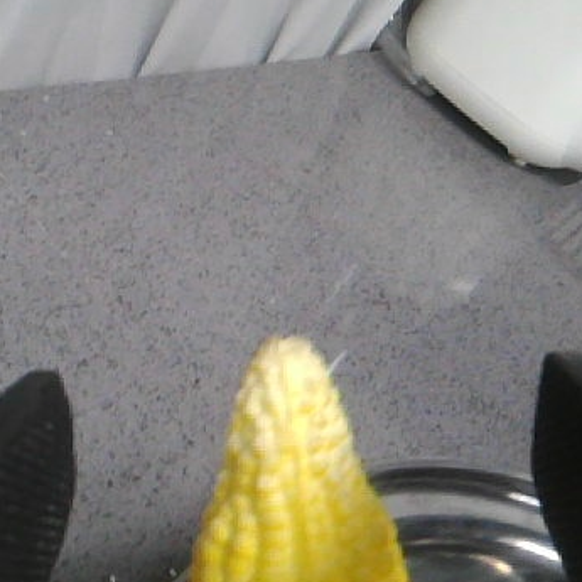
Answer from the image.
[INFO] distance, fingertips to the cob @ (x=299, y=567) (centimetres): 3.0
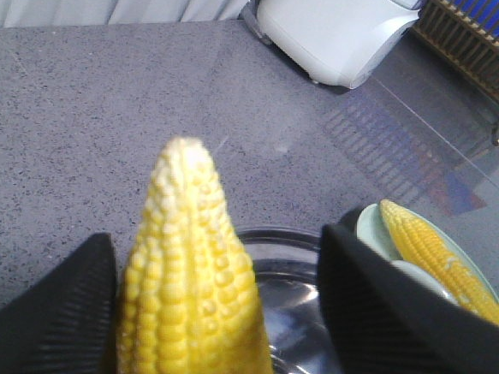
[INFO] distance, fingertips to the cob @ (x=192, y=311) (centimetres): 2.5
